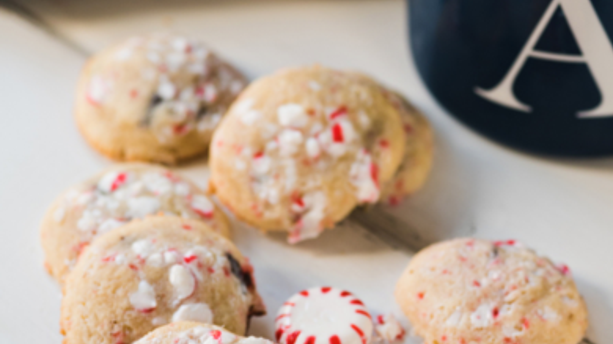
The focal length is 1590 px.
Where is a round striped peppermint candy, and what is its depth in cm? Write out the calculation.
Position in the image: (324, 327)
Edge pixels: (275, 325), (371, 329)
Size in pixels = sqrt((371 - 275)**2 + (329 - 325)**2) = 96 px
Real size ~ 2.5 cm
Distance from the camera = focal length * real size / size in pixels = 1590 * 2.5 / 96 = 41.4 cm
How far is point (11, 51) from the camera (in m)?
0.487
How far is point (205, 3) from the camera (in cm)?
51.3
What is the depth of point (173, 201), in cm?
42.4
